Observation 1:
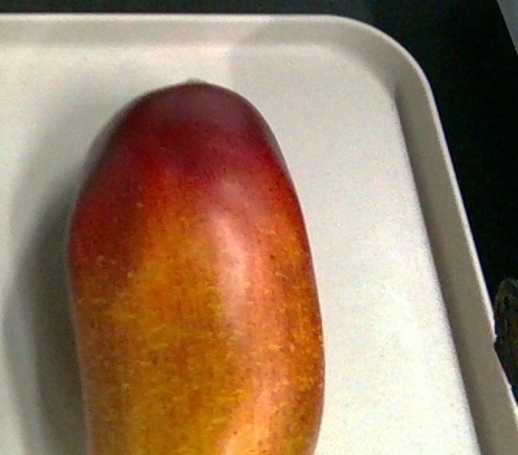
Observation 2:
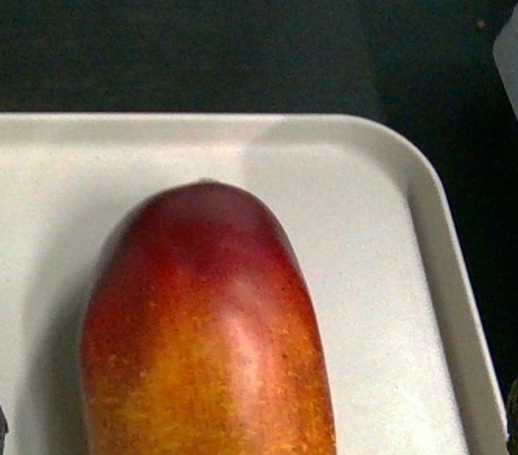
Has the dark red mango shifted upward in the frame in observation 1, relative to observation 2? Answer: Yes
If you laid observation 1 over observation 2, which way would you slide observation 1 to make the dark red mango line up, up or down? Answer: Down
